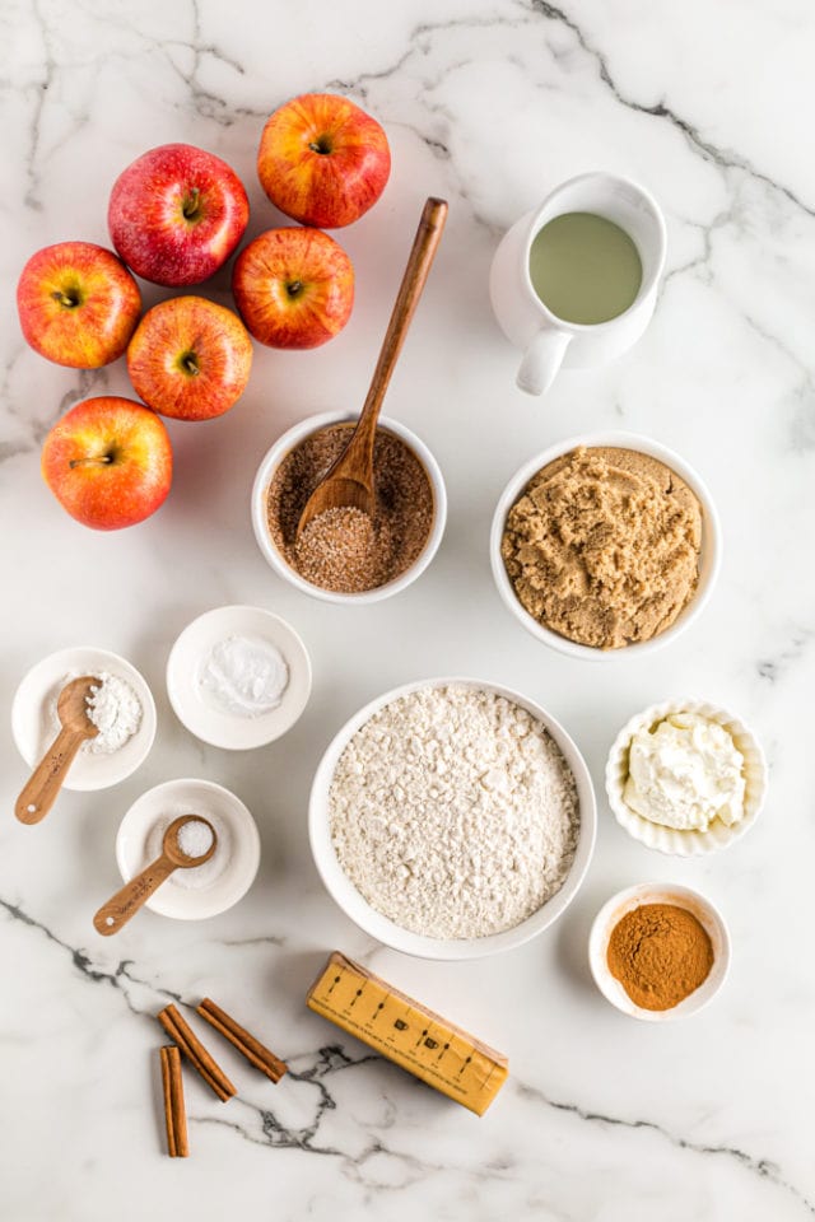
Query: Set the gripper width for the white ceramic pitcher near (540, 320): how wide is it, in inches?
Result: 3.6 in
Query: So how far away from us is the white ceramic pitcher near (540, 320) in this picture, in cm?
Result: 82.6 cm
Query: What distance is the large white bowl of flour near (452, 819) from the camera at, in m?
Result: 0.858 m
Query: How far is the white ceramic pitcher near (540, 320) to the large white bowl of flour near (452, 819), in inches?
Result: 11.1 in
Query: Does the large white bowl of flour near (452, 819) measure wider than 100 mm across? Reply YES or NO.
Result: YES
